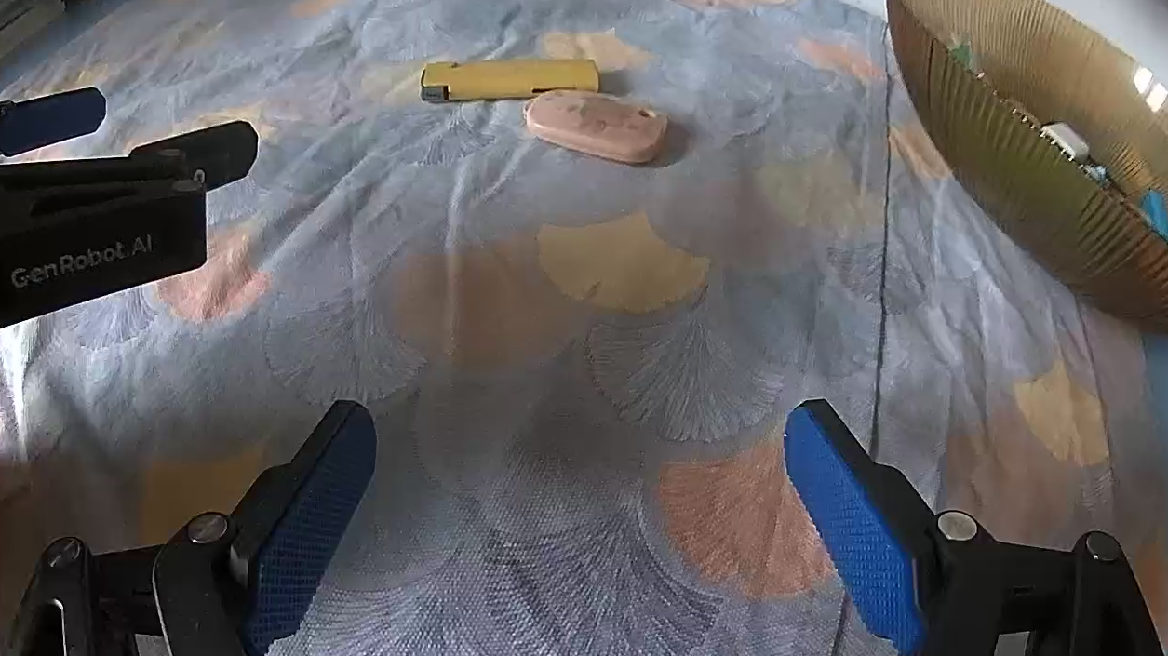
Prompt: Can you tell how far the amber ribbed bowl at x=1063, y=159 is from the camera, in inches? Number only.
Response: 4.9

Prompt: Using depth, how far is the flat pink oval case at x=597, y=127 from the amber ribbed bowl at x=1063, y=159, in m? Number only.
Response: 0.169

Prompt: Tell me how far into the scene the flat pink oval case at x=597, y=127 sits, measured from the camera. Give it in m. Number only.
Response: 0.219

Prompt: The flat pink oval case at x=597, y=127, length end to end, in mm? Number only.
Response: 59

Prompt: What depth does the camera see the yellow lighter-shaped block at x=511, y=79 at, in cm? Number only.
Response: 24.2

